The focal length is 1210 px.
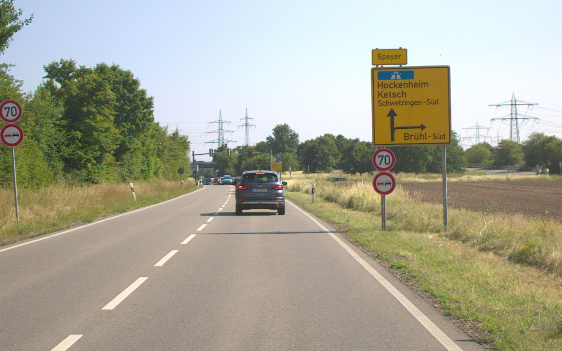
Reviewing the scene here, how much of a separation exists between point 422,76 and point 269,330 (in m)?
20.0

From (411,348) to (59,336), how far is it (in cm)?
325

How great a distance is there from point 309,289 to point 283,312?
248 cm

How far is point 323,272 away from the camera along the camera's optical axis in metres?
18.1

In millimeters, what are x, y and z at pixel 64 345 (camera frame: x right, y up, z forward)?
(-1878, -1470, 10469)

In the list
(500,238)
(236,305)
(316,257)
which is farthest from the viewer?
(500,238)

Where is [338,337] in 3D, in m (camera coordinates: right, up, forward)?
(0.52, -1.47, 10.97)

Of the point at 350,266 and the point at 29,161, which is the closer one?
the point at 350,266

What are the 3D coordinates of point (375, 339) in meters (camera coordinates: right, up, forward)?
(0.85, -1.46, 10.80)

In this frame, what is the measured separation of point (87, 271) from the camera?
18.0 m

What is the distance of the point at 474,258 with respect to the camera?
2079cm

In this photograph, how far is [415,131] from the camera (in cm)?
3072

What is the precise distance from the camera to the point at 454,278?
1667 centimetres

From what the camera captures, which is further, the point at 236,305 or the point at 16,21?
the point at 16,21

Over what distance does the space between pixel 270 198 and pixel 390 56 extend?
1222cm

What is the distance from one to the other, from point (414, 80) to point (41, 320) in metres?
19.8

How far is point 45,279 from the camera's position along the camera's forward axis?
1680cm

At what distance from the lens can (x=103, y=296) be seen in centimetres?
1442

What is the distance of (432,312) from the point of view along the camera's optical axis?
42.2 ft

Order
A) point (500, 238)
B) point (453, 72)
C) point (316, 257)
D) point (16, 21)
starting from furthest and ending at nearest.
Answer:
point (16, 21) > point (453, 72) > point (500, 238) > point (316, 257)

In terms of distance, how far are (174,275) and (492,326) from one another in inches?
263

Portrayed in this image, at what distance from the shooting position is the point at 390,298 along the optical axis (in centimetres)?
1428

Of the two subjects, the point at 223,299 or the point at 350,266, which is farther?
the point at 350,266
